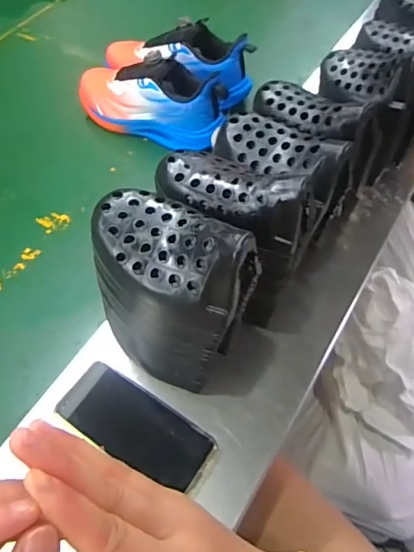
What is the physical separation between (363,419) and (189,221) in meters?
0.587

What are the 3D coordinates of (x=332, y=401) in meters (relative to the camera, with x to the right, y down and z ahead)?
(0.217, 0.218, 0.842)

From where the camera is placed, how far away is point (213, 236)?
0.359 metres

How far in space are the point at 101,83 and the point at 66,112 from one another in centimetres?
9.7

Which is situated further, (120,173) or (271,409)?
(120,173)

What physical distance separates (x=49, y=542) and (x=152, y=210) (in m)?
0.267

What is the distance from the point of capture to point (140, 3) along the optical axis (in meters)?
1.091

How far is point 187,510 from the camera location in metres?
0.221

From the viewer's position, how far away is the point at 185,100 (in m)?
0.699

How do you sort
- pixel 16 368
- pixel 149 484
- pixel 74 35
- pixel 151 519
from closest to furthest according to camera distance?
pixel 151 519 < pixel 149 484 < pixel 16 368 < pixel 74 35

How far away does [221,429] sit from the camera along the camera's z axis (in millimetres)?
487

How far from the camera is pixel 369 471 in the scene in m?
0.792

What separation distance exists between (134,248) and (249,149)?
214mm

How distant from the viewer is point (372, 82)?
0.597 meters

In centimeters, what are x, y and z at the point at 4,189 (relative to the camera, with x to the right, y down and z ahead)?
(-31.9, -13.7, 71.8)

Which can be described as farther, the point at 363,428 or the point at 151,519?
the point at 363,428

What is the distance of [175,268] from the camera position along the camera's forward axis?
36.9cm

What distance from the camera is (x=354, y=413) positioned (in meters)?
0.820

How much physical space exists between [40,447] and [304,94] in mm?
526

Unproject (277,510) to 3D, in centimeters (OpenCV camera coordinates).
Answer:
(8.4, 28.6, 59.0)

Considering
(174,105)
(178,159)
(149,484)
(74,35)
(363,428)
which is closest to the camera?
(149,484)

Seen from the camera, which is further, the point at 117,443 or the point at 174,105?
the point at 174,105

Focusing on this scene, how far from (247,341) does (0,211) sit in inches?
16.96
